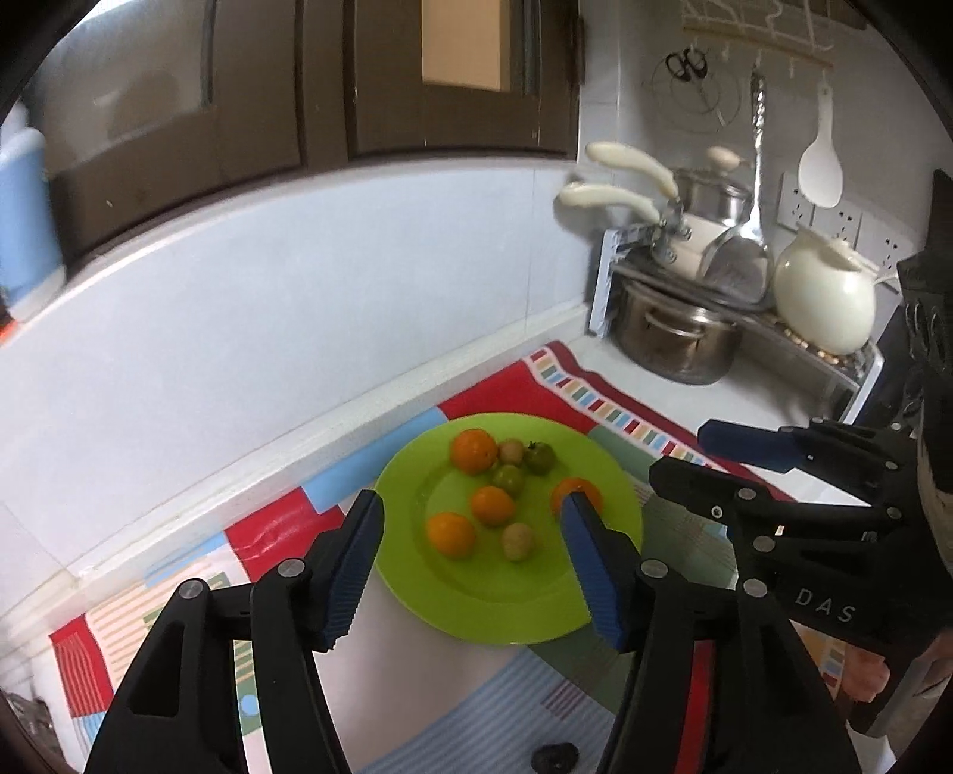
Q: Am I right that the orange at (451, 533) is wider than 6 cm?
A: no
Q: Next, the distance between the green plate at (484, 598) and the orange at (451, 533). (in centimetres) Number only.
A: 5.3
